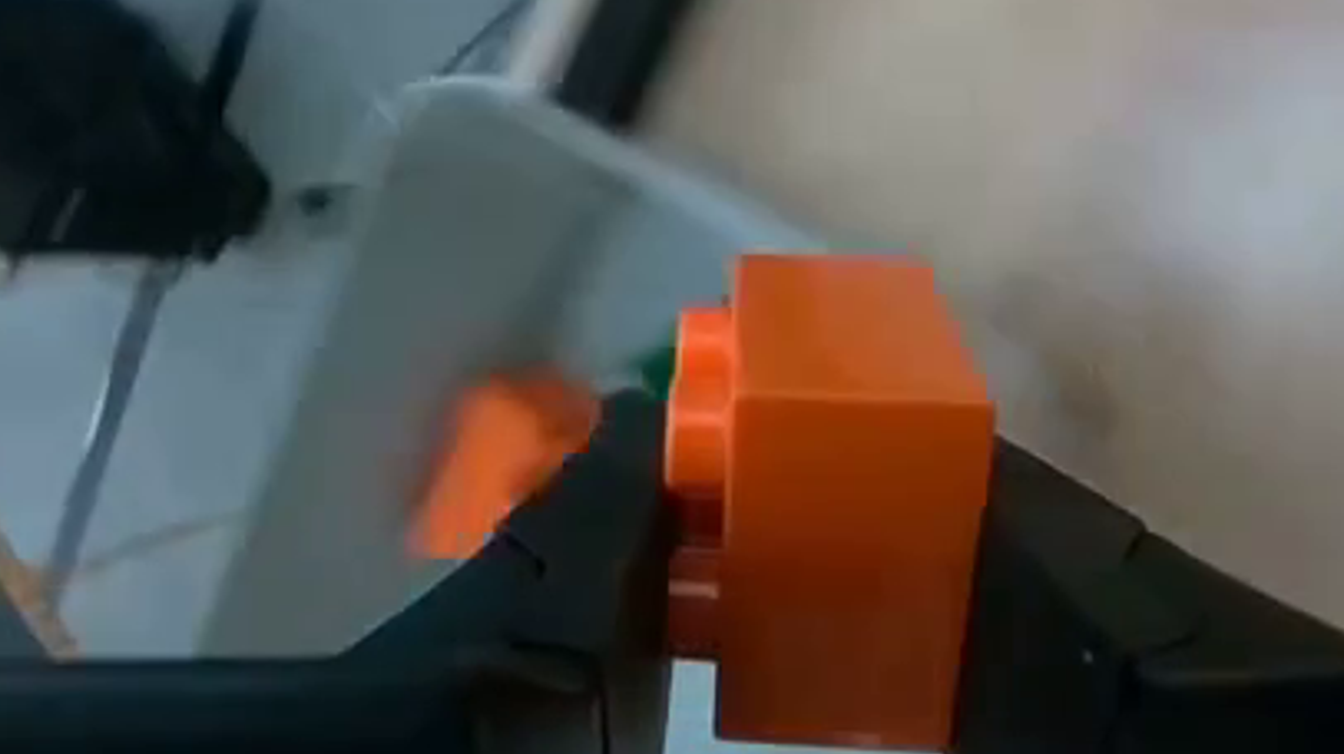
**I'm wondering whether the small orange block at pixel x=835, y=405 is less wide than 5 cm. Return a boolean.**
true

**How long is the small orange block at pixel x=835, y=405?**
Roughly 4.4 cm.

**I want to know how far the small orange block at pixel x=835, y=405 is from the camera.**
7.7 cm or so.

